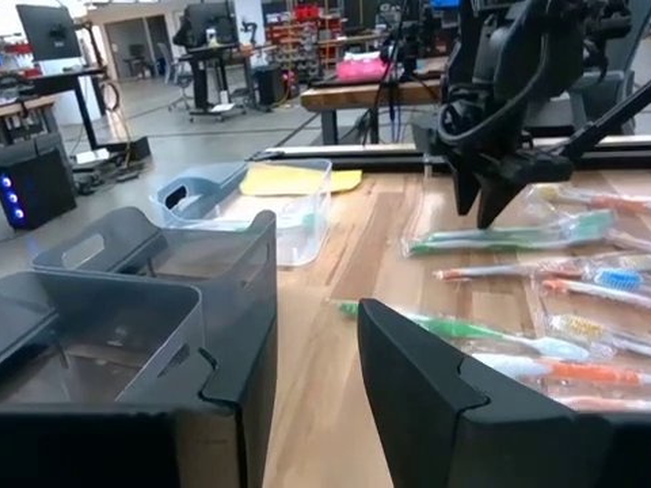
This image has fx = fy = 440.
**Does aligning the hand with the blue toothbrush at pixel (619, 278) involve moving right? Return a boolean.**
true

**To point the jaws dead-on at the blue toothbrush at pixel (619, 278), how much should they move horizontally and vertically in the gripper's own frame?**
Move 0.293 m to the right and 0.103 m down.

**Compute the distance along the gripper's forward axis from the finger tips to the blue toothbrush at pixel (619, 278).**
Close to 0.261 m.

